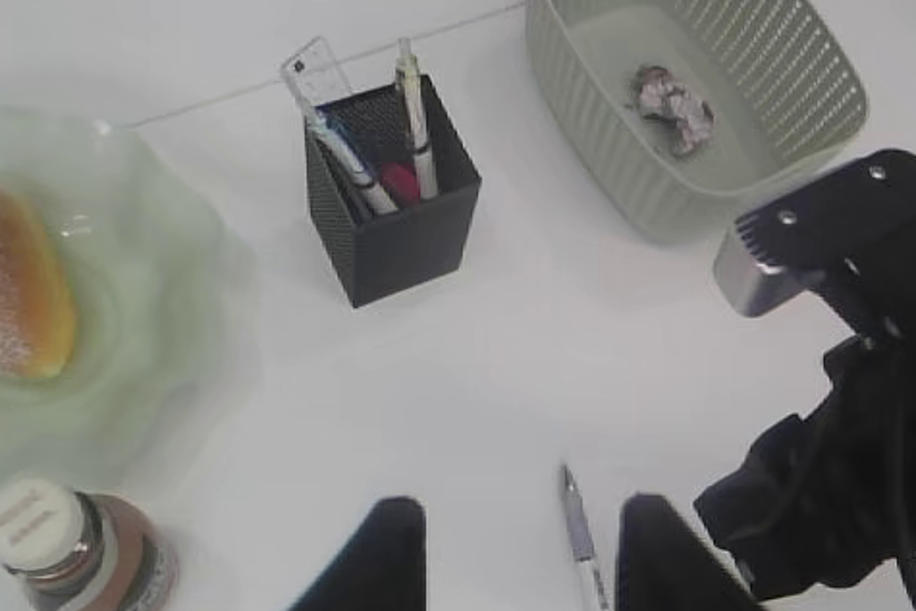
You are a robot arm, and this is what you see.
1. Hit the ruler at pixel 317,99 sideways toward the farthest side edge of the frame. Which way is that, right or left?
right
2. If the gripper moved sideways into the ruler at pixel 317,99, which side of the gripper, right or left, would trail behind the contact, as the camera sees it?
right
